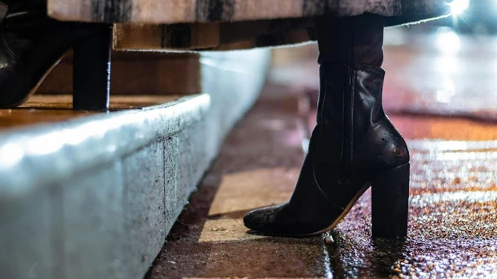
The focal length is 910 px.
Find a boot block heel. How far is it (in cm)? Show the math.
Location: (91, 73)
Opposite edges: (88, 109), (95, 36)
Apparent size = √((95 - 88)² + (109 - 36)²) = 73 px
Real size ≈ 8.6 cm
Depth = focal length · real size / apparent size = 910 · 8.6 / 73 = 107.2 cm
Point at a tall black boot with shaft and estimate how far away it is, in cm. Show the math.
Location: (346, 141)
Opposite edges: (332, 228), (366, 15)
Apparent size = √((366 - 332)² + (228 - 15)²) = 216 px
Real size ≈ 26.0 cm
Depth = focal length · real size / apparent size = 910 · 26.0 / 216 = 109.5 cm
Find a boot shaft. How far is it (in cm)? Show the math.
Location: (353, 104)
Opposite edges: (350, 19), (354, 176)
Apparent size = √((354 - 350)² + (176 - 19)²) = 157 px
Real size ≈ 18.8 cm
Depth = focal length · real size / apparent size = 910 · 18.8 / 157 = 109.0 cm
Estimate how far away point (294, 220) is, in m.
1.143
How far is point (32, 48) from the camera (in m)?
1.038
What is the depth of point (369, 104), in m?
1.080
